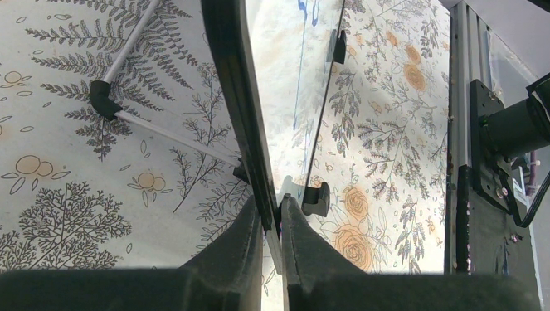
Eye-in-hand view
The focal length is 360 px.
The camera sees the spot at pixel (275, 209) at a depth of 122 millimetres.
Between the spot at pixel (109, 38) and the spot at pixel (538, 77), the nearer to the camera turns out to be the spot at pixel (109, 38).
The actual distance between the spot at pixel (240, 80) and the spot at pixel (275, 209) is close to 59 millimetres.
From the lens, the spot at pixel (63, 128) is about 202 millimetres away.
